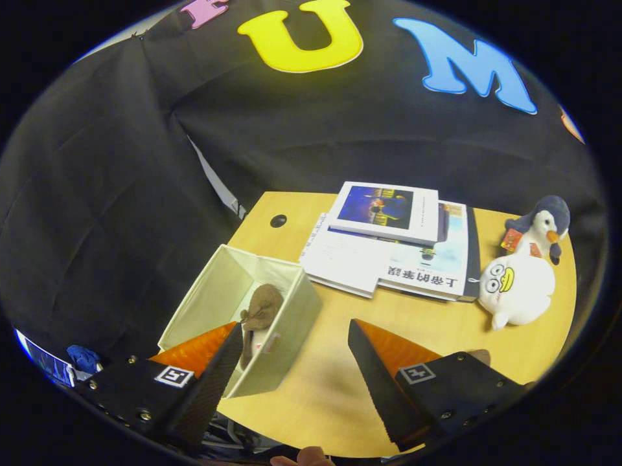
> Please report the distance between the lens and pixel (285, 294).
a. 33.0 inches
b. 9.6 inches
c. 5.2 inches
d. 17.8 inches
d
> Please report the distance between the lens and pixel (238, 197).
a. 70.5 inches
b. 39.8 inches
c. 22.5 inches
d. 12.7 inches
b
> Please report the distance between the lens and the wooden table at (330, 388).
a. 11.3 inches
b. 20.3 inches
a
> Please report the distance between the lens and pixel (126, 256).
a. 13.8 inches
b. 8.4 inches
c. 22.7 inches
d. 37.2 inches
c
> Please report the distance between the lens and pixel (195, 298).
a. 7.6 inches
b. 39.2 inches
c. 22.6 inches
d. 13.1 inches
d
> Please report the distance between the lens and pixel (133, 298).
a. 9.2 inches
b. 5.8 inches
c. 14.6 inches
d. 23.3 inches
d
